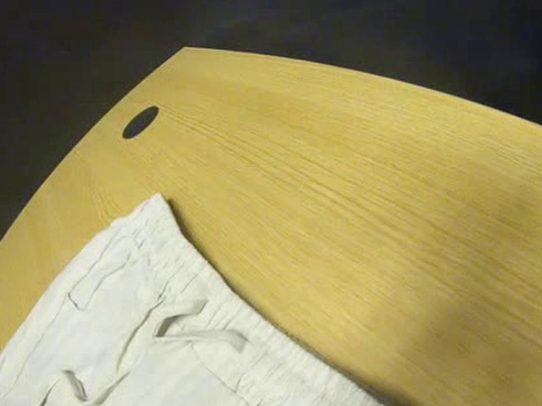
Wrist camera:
Find the distance between the surface at (481,80) and the camera. roughly 67.1 cm
Give the range difference of the surface at (246,81) relative to the light wood-grain worktop at pixel (499,255). roughly 26.0 cm
Say the depth of the waist at pixel (290,392). roughly 18.1 cm
How far back from the lens is the surface at (59,213)? roughly 47.7 cm
